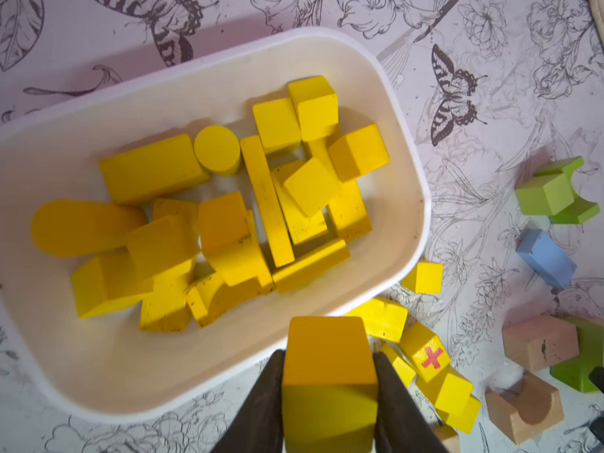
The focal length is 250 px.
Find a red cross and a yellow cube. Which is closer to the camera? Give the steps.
Red cross: at (432, 354), depth: about 21.7 cm
Yellow cube: at (313, 96), depth: about 17.4 cm
Comparison: 17.4 < 21.7
Closer: yellow cube
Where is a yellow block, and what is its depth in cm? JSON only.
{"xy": [160, 168], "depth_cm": 16.9}
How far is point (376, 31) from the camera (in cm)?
23.5
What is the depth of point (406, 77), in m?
0.242
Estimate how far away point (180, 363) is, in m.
0.165
